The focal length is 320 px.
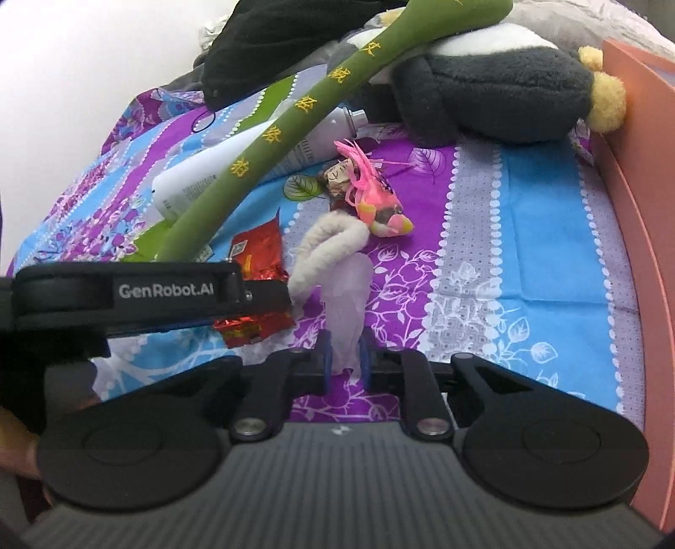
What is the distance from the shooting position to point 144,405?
0.197ft

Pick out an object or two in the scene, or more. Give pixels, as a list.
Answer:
- orange box [646,236]

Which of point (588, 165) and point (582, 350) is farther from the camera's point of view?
point (588, 165)

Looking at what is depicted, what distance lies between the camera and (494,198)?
22.0 cm

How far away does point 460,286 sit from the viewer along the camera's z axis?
0.586 feet

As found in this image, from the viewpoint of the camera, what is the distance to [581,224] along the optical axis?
18.0cm

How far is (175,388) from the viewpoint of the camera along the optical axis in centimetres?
7.5

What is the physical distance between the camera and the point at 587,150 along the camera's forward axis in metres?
0.224

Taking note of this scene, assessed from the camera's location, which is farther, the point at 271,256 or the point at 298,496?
the point at 271,256

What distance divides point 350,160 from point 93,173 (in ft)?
2.190

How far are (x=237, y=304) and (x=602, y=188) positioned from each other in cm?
28.5

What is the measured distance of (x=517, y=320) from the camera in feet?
0.504

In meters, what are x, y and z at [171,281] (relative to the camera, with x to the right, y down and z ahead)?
(-0.057, 0.006, 0.094)

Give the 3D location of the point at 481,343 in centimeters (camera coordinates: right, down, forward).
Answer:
(7.5, 4.3, 15.2)

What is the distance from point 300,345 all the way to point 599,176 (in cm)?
28.6

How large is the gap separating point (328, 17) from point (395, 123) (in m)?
0.298

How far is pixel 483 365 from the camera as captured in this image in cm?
9.0

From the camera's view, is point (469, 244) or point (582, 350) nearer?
point (582, 350)
